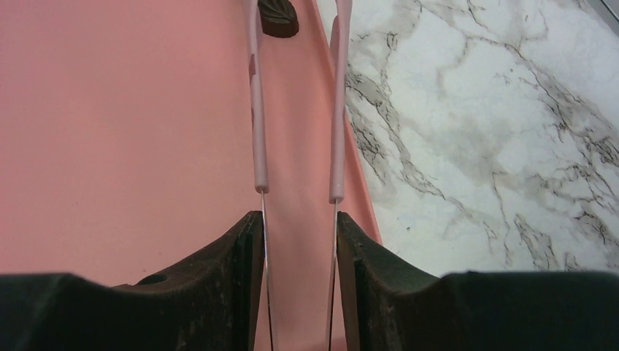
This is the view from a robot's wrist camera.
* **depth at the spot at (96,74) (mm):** 196
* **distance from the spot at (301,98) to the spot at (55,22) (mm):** 163
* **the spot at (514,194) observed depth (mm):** 212
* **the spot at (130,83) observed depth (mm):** 197
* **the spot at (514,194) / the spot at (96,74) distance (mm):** 282
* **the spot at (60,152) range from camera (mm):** 186
